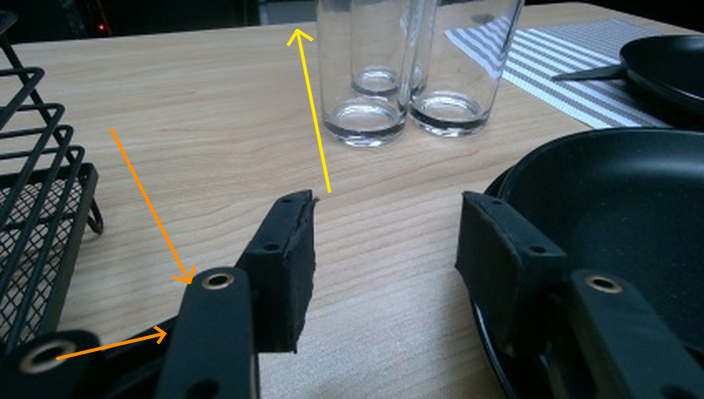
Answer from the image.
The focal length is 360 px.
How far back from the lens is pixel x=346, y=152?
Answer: 23.0cm
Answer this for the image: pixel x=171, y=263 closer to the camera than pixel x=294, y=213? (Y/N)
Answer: N
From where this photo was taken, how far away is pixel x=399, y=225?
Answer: 18.1cm
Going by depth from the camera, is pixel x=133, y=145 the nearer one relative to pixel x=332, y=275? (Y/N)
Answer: N
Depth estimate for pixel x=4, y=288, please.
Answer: 9.1cm
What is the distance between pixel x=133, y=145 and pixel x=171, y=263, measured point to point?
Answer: 11.3cm
